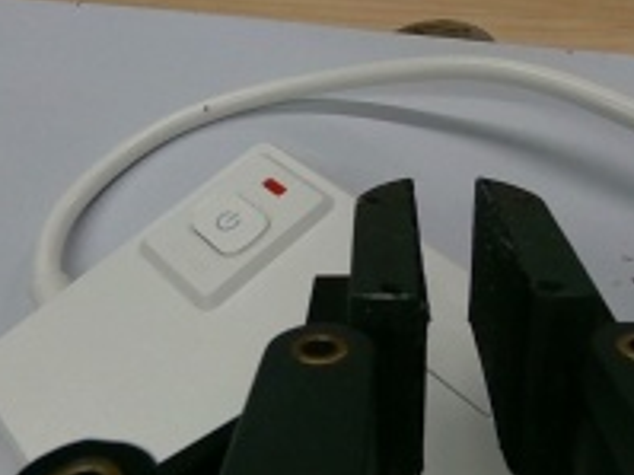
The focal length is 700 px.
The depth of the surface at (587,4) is 10.3 in.
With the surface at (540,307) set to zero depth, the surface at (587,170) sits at 4.3 in.
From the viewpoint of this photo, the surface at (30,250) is 8.2 in away.
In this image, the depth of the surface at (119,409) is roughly 5.5 in.
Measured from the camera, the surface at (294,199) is 6.4 in away.
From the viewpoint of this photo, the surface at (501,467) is 4.5 in away.
